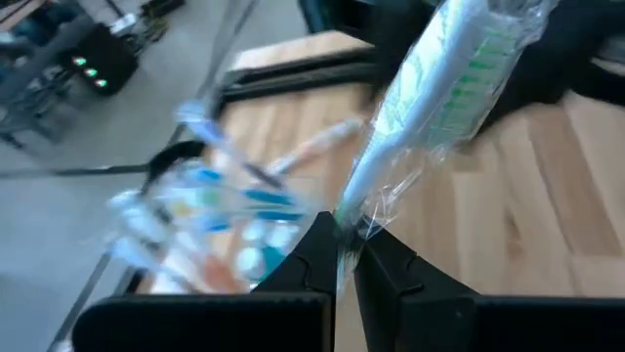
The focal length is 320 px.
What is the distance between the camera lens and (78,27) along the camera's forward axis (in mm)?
2939

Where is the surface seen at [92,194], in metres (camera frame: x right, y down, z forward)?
(-1.532, 0.104, 2.158)

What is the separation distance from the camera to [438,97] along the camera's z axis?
0.268ft

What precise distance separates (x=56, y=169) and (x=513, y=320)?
10.817 feet

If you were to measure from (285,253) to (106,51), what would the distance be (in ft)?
11.630

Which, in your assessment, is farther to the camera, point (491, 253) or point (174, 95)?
point (174, 95)

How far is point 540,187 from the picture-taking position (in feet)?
1.088

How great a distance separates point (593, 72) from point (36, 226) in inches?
112.99

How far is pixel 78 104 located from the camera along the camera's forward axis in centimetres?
323.0

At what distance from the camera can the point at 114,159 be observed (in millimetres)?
2333

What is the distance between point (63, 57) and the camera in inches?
111.69

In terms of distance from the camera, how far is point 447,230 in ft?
1.110

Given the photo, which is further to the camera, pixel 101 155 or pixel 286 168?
pixel 101 155

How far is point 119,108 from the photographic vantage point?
2.860 metres

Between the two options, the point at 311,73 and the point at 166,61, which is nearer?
the point at 311,73

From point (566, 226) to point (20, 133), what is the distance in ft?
14.502

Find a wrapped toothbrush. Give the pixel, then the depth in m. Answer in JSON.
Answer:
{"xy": [430, 102], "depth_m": 0.082}

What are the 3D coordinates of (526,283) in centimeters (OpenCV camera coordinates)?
(19.3, 9.5, 28.5)
